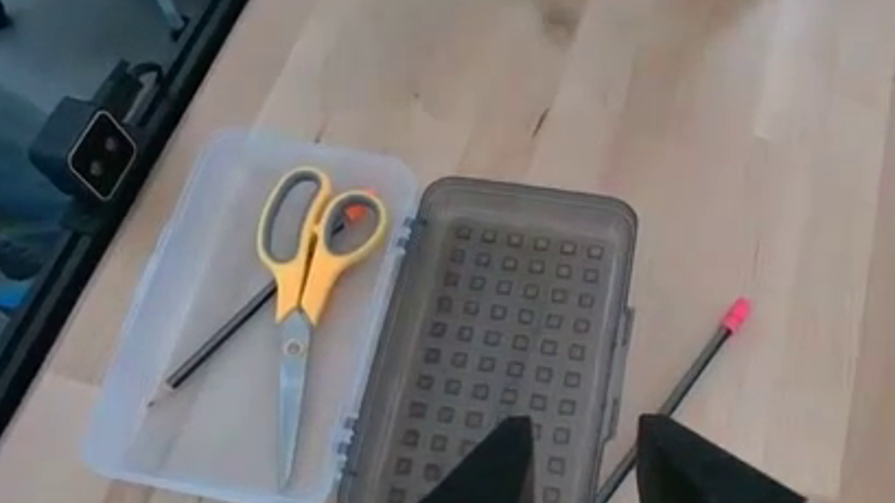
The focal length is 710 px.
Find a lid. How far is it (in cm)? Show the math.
Pixel: (508, 322)
Opposite edges: (378, 341), (618, 390)
Size in the image = √((618 - 378)² + (390 - 341)²) = 245 px
Physical size ≈ 14.8 cm
Distance from the camera = focal length × physical size / size in the image = 710 × 14.8 / 245 = 42.9 cm
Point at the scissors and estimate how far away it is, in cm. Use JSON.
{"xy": [309, 272], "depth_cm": 43.4}
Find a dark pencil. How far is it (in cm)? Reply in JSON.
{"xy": [736, 316], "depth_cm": 45.0}
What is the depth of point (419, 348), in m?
0.428
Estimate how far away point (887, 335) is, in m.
0.457
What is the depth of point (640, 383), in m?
0.436
